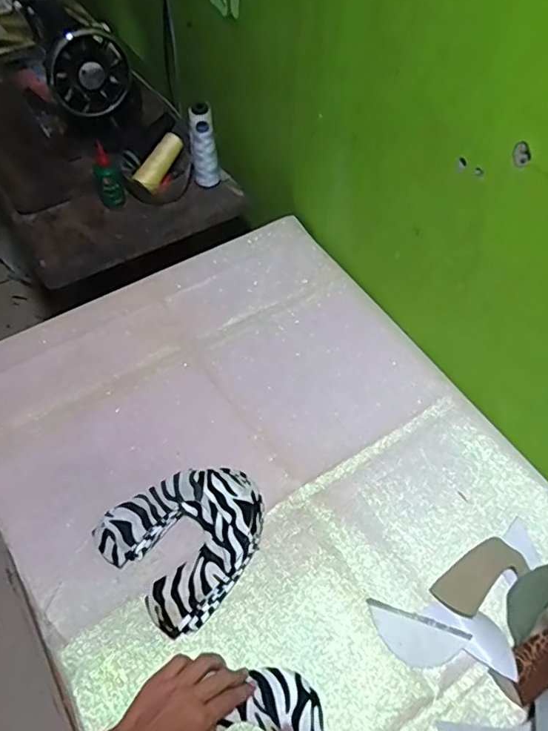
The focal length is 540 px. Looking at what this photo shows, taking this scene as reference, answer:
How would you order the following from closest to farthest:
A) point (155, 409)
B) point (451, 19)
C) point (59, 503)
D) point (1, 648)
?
point (451, 19)
point (59, 503)
point (155, 409)
point (1, 648)

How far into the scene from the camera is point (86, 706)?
554 millimetres

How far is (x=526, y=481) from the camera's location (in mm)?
687

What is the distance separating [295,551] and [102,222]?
676 mm

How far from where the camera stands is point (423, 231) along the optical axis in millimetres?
709

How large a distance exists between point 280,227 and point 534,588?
65.3 cm

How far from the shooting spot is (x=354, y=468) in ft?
2.298

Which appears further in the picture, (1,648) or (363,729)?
(1,648)

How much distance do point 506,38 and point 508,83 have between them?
0.119 ft

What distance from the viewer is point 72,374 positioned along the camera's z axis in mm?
791

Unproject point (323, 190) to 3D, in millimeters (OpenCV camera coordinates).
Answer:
(81, -284, 881)

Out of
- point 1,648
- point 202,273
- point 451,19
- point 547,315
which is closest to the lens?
point 451,19

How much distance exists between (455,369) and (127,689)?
1.859ft

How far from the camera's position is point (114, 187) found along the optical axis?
0.954m

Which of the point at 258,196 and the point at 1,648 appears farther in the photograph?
the point at 1,648

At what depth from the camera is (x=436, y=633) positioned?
59.1 cm

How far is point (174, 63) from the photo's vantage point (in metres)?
1.106

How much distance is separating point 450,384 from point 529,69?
0.410 metres

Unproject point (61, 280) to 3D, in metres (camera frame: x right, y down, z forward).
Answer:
(-0.354, -0.141, 0.901)

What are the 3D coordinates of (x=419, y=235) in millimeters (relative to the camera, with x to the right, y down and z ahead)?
(193, -172, 721)

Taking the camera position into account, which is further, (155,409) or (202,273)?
(202,273)

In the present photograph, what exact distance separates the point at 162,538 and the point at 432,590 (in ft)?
1.049

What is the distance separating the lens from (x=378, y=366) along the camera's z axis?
2.594ft
